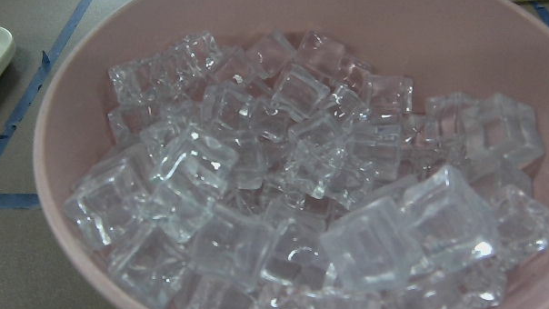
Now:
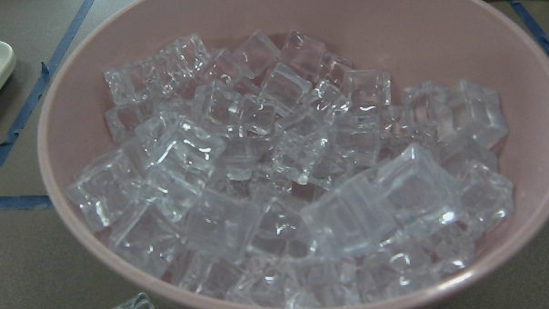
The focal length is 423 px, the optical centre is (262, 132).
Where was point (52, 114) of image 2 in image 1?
[50, 116]
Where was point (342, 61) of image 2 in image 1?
[361, 64]
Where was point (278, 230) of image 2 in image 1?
[293, 252]
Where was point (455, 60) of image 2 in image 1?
[486, 70]
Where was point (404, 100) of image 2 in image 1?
[428, 110]
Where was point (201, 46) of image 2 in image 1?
[212, 44]
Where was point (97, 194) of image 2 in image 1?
[97, 210]
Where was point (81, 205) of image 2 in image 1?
[78, 221]
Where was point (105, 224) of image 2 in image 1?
[105, 242]
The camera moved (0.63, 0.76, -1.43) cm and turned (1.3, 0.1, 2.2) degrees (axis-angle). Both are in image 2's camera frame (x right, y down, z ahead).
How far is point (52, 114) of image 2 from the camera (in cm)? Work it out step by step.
Same point in image 1: (50, 116)
Lens distortion: small
Corrected for the turn = (50, 116) rotated by (-1.3, -0.1, -2.2) degrees = (49, 134)
Shift in y = 134 - 114 = 20 px
Pixels from centre = 134 - 132 = 2 px
Depth = (focal length × move down - pixels from centre × move ahead) / shift = (423 × 0.76 - 2 × (-1.43)) / 20 = (321.48 - (-2.86)) / 20 = 324.34 / 20 = 16.2 cm
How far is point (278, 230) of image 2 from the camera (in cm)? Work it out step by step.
Same point in image 1: (293, 252)
Lens distortion: small
Corrected for the turn = (293, 252) rotated by (-1.3, -0.1, -2.2) degrees = (297, 261)
Shift in y = 261 - 230 = 31 px
Pixels from centre = 261 - 132 = 129 px
Depth = (focal length × move down - pixels from centre × move ahead) / shift = (423 × 0.76 - 129 × (-1.43)) / 31 = (321.48 - (-184.47)) / 31 = 505.95 / 31 = 16.3 cm
